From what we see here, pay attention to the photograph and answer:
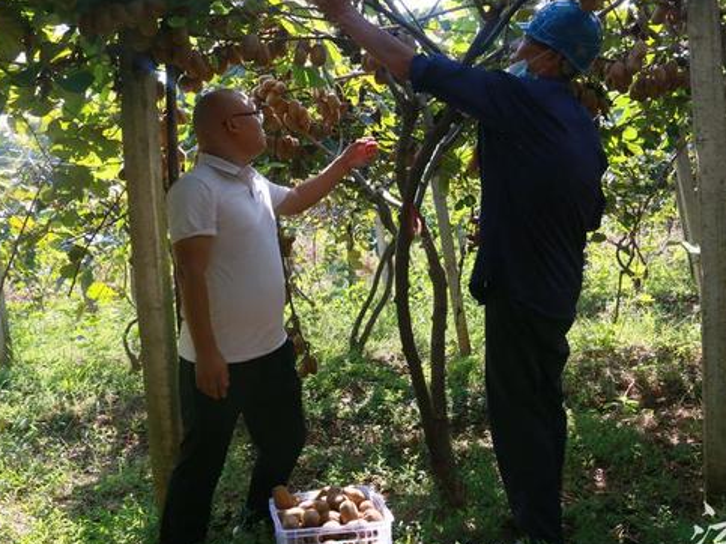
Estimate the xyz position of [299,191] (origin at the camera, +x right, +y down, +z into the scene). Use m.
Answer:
(-0.24, -0.30, 3.19)

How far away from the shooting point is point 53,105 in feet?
10.2

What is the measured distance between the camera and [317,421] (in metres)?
5.29

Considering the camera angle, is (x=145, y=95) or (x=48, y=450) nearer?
(x=145, y=95)

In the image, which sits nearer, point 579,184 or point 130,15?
point 130,15

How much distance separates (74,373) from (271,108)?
14.5 ft

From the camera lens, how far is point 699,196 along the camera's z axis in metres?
2.90

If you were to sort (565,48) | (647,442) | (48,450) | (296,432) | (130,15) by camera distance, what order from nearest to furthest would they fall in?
(130,15)
(565,48)
(296,432)
(647,442)
(48,450)

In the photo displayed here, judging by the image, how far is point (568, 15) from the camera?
2.51 m

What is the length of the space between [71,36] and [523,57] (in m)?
1.38

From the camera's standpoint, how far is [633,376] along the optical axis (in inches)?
221

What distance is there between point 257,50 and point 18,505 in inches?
99.3

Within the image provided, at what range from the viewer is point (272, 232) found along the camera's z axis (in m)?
2.91

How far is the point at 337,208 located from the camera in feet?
32.0

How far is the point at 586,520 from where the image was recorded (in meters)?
3.06

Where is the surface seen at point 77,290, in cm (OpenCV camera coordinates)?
(-413, 27, 1243)

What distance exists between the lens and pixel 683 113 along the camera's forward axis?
4517 mm

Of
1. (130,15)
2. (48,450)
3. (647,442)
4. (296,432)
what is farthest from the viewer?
(48,450)

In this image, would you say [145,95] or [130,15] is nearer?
[130,15]

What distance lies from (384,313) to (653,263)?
401 centimetres

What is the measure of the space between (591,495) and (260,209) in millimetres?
1849

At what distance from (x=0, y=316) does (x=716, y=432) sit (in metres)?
6.67

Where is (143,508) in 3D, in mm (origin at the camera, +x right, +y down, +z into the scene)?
(-916, 989, 3597)
